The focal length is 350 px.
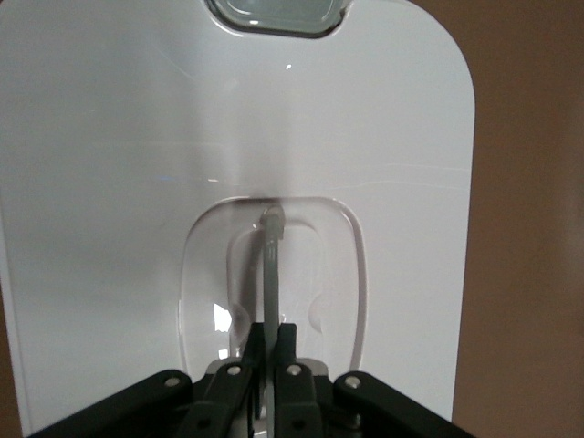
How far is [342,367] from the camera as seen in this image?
212 mm

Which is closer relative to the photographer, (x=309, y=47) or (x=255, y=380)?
(x=255, y=380)

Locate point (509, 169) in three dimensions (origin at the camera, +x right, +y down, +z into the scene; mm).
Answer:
(244, -61, 398)

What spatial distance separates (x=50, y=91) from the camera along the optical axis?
0.142m

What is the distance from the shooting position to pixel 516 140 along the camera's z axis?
39.4 centimetres

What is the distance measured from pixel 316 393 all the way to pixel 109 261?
0.114 meters

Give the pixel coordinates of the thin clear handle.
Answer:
(272, 251)

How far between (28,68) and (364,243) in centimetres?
17.5

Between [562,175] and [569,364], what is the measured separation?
262 mm

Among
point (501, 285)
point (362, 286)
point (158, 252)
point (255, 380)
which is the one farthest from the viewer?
point (501, 285)

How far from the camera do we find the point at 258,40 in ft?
0.542

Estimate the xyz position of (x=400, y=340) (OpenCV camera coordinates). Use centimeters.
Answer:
(6.4, 7.2, 21.6)

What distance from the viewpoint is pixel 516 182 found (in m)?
0.404

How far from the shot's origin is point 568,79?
1.314 feet

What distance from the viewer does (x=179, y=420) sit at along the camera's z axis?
0.107 metres

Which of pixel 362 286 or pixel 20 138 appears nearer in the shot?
pixel 20 138

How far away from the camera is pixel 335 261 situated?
0.663 ft

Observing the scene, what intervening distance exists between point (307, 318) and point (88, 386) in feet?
0.378
